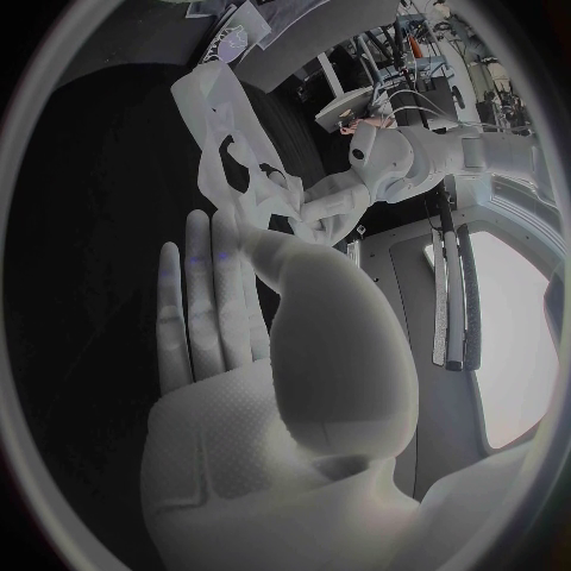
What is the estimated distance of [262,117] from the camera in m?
0.938

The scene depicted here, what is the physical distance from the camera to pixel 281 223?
38.13 inches

